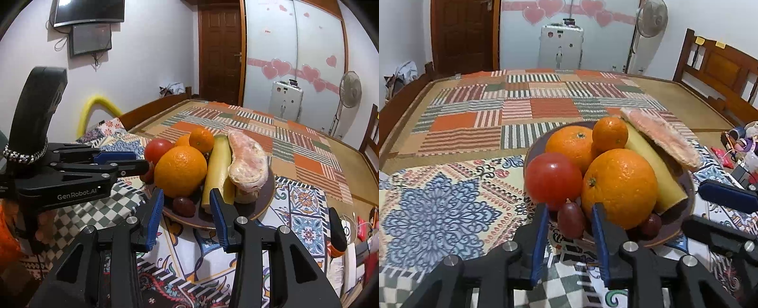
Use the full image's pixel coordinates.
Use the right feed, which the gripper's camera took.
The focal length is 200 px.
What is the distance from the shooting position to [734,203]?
110 mm

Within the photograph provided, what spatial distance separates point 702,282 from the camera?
0.159ft

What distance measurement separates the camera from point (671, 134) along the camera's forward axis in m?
0.192

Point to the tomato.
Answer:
(553, 181)

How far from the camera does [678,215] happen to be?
17.2 cm

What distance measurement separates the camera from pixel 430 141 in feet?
1.770

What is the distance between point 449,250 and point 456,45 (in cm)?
269.0

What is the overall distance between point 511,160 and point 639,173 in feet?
0.542

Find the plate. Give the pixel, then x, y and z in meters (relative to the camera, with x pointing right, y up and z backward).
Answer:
(669, 228), at (0.096, -0.070, -0.161)

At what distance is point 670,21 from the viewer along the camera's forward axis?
1.398 m

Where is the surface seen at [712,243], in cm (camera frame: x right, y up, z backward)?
(8.6, -5.3, -8.7)

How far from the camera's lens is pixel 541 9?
155.9cm

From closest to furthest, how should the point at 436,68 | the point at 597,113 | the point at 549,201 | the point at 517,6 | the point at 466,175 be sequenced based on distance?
the point at 549,201 → the point at 466,175 → the point at 597,113 → the point at 517,6 → the point at 436,68

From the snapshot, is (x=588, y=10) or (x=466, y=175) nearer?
(x=466, y=175)

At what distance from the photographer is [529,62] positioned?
1.889 m

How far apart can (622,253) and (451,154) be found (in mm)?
569

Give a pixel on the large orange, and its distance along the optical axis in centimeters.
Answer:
(619, 188), 13.4 centimeters

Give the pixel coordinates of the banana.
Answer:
(665, 182)

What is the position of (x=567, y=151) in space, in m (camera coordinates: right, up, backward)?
(-0.001, 0.002, -0.188)

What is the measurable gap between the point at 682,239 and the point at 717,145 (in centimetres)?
82.0

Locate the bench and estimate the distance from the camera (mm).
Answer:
(441,215), 170 mm

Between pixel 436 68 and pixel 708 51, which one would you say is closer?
pixel 708 51
